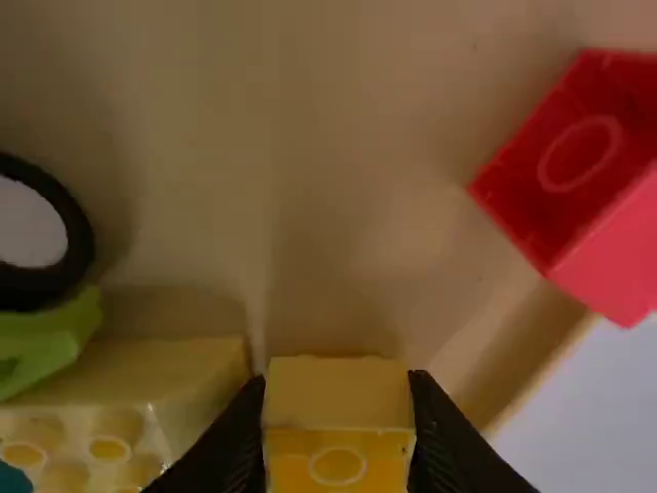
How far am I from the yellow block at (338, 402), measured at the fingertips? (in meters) Approximately 0.018 m.
